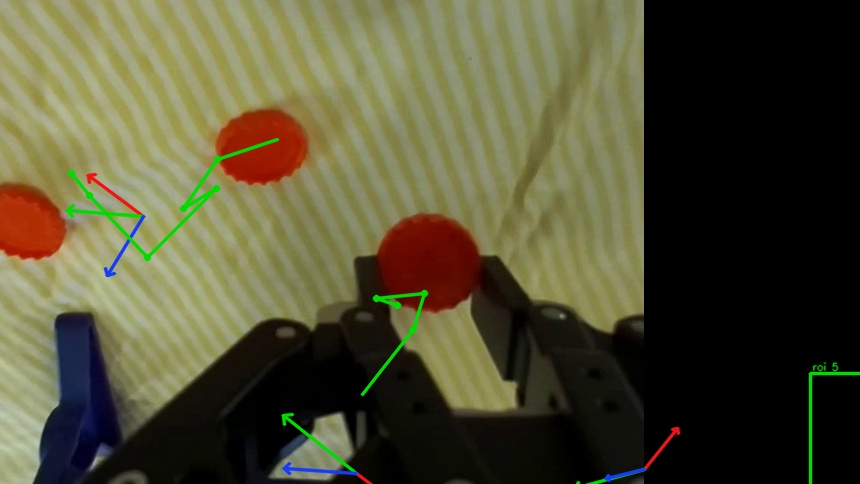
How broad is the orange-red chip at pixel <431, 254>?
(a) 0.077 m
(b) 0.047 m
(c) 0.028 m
(c) 0.028 m
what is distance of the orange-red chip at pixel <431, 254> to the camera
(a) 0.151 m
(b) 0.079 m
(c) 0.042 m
(a) 0.151 m
